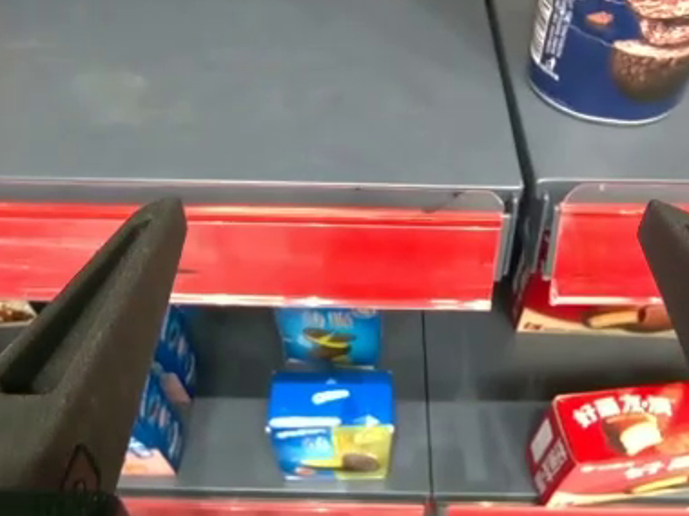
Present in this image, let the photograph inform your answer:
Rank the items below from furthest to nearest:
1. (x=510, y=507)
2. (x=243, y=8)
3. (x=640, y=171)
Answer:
(x=510, y=507)
(x=243, y=8)
(x=640, y=171)

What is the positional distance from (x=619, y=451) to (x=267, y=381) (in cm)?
32.1

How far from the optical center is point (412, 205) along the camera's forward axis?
206 millimetres

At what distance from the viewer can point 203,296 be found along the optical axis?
0.229 metres

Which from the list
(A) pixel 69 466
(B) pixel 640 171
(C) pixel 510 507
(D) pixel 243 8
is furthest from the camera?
(C) pixel 510 507

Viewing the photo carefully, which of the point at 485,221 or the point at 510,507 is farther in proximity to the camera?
the point at 510,507

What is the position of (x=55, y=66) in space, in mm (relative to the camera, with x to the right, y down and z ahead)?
(-126, -84, 261)

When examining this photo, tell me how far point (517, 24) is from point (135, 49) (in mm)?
172

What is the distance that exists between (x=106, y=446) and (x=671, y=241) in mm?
101

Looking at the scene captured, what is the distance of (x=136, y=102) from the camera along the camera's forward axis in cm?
24.4

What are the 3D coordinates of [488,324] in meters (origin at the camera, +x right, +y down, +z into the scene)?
(0.152, 0.070, 0.619)

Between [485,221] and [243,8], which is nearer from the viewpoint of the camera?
[485,221]

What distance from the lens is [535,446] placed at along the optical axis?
51.2 cm

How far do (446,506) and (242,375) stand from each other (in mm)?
228

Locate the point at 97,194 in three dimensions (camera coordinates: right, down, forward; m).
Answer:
(-0.090, -0.023, 0.219)

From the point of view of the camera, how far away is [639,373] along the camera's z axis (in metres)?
0.574

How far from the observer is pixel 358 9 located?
0.275 meters

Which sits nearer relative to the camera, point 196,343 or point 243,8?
point 243,8

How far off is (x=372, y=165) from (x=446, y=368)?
0.418 meters

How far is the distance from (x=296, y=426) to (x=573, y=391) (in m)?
0.283

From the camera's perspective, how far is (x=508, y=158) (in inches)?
8.29

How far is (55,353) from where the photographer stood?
8.6 cm

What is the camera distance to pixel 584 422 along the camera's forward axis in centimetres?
44.7
